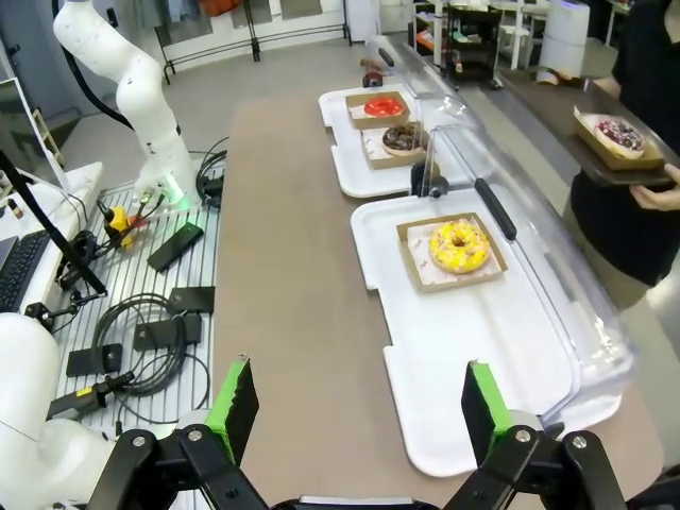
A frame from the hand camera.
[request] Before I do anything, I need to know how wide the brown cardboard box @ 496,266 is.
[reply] Width-wise, the brown cardboard box @ 496,266 comes in at 0.151 m.
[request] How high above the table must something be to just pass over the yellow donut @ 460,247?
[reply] The top of the yellow donut @ 460,247 is 0.039 m above the table.
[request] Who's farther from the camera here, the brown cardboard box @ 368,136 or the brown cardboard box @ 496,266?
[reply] Given the brown cardboard box @ 368,136 and the brown cardboard box @ 496,266, the farther one from the lens is the brown cardboard box @ 368,136.
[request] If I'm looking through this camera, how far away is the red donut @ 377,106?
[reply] The depth of the red donut @ 377,106 is 0.878 m.
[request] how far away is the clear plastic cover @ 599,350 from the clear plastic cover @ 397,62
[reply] Measured point to point, the clear plastic cover @ 397,62 and the clear plastic cover @ 599,350 are 0.686 m apart.
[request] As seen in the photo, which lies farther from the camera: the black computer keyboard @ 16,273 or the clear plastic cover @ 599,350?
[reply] Of the black computer keyboard @ 16,273 and the clear plastic cover @ 599,350, the camera is farther from the black computer keyboard.
